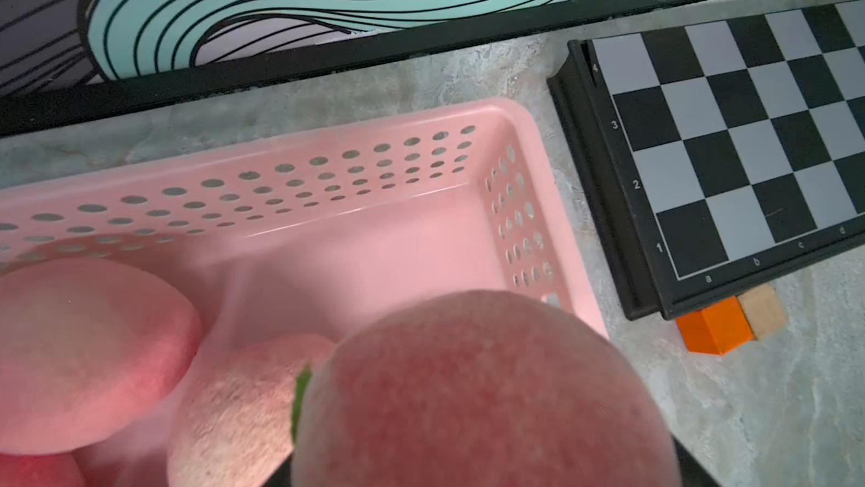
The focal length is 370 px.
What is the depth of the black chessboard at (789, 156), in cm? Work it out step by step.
Physical size ≈ 17.8 cm
Edges: (743, 17), (823, 257)
Size in pixels = √((823 - 743)² + (257 - 17)²) = 253 px
Distance = focal length · physical size / size in pixels = 370 · 17.8 / 253 = 26.0 cm
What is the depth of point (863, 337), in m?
0.283
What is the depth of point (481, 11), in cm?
30.8
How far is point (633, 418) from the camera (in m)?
0.063
